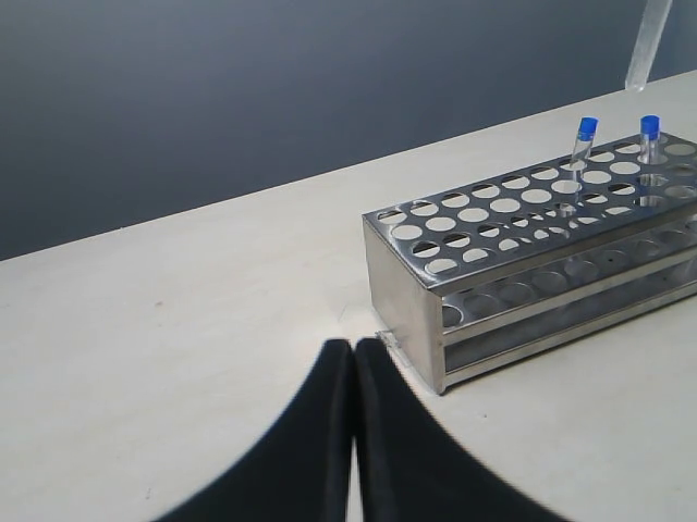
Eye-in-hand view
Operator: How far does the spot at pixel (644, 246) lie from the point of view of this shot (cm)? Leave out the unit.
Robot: 35.6
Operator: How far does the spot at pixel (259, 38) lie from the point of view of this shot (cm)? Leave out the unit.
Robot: 73.2
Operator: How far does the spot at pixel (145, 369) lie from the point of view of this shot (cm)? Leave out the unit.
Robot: 41.0
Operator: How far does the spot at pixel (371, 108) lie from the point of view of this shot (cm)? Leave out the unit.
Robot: 83.3
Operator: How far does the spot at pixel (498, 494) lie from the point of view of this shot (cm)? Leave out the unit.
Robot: 6.5
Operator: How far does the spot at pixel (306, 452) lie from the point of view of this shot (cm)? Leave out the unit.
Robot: 7.5
